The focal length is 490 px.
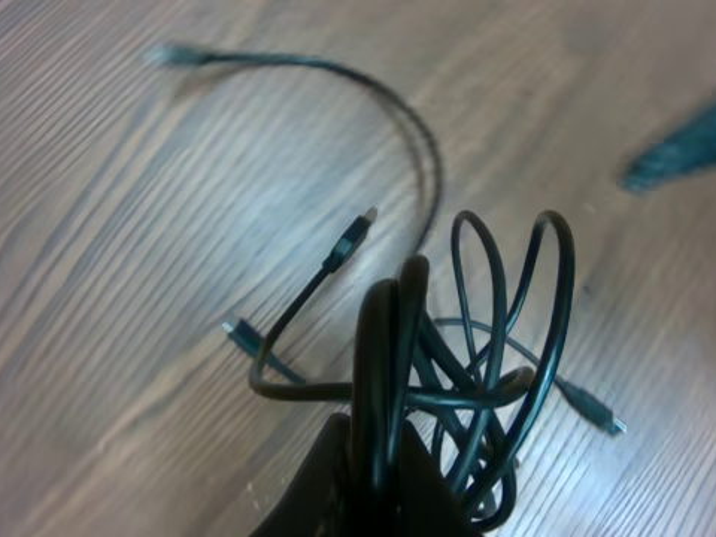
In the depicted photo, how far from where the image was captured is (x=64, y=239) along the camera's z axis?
289 mm

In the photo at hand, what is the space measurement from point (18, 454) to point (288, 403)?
5.95 inches

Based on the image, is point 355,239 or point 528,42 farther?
point 528,42

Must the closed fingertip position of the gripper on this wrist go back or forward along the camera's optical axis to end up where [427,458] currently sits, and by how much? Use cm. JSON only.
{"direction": "back", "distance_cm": 2.1}

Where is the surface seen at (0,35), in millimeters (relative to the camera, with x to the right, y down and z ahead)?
(-210, -138, 293)

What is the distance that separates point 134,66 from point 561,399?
34.4 centimetres

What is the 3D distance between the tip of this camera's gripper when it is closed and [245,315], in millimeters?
214

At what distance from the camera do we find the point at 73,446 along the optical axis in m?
0.281

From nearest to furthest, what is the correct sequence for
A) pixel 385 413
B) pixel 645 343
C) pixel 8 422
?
pixel 385 413, pixel 8 422, pixel 645 343

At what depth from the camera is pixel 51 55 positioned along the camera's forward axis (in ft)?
0.968

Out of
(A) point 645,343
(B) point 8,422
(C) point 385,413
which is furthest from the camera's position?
(A) point 645,343

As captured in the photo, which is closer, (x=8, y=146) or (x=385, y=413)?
(x=385, y=413)

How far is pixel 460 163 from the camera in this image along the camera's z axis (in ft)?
1.050

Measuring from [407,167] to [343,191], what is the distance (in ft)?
0.148

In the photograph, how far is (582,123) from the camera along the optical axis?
0.333 m

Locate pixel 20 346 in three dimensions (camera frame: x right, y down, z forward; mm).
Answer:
(-192, 45, 282)

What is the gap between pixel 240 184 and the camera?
0.303 m

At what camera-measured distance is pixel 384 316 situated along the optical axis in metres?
0.076

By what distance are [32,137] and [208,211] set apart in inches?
4.28

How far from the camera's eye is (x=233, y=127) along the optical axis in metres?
0.304

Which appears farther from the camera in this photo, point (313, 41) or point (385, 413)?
point (313, 41)

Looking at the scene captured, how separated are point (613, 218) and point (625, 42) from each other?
13.0 centimetres

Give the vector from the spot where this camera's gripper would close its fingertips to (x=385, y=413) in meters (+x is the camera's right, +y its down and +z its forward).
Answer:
(0.001, -0.014, -0.030)

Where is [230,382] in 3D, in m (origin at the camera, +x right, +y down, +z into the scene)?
(-0.076, 0.068, 0.294)

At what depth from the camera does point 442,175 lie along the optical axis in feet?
1.044

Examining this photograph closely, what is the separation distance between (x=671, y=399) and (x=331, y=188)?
0.275 m

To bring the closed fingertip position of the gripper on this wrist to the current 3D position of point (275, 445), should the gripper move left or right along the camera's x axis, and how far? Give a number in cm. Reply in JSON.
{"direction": "left", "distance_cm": 5.3}
